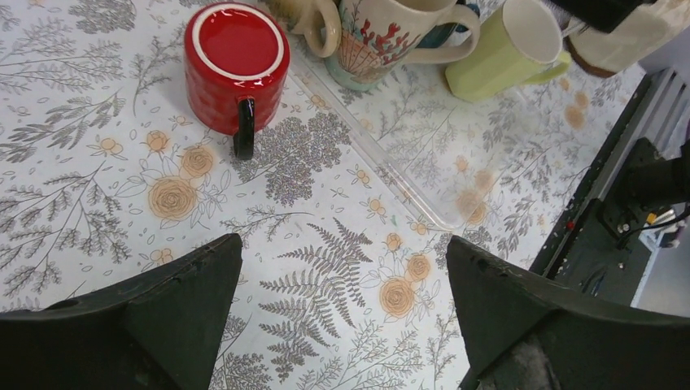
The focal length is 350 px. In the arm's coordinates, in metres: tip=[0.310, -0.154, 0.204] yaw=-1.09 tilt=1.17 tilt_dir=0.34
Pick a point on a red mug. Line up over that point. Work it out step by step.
Red mug: at (233, 65)
Spot straight below the gripper: (277, 271)
Gap right in the image ≈ -0.055 m
Gap up in the image ≈ 0.150 m
Image right, in the arm's axes = (cos(yaw), sin(yaw)) = (cos(-1.09), sin(-1.09)) = (0.462, -0.887)
Image up, in the arm's axes = (-sin(yaw), cos(yaw)) = (0.887, 0.462)
Move = gap right × image right + gap up × image up = -0.055 × (0.462, -0.887) + 0.150 × (0.887, 0.462) = (0.108, 0.118) m
Goal = tip + move = (0.310, -0.154) + (0.108, 0.118) = (0.418, -0.036) m
Distance to move = √(0.108² + 0.118²) = 0.160 m
Lined up before moving (within 0.02 m)? 0.160 ≥ 0.02, so no
